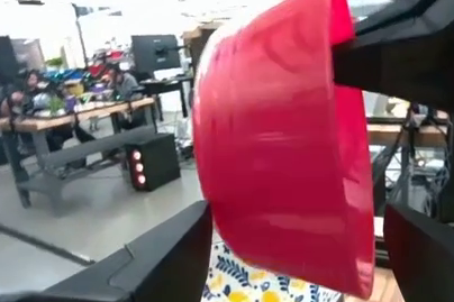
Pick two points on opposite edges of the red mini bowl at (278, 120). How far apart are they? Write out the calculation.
True size ~ 8.4 cm
Edge pixels: (263, 12), (300, 278)
Size in the image = sqrt((300 - 263)**2 + (278 - 12)**2) = 269 px
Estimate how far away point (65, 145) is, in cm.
330.2
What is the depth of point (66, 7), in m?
4.301
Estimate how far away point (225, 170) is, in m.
0.109
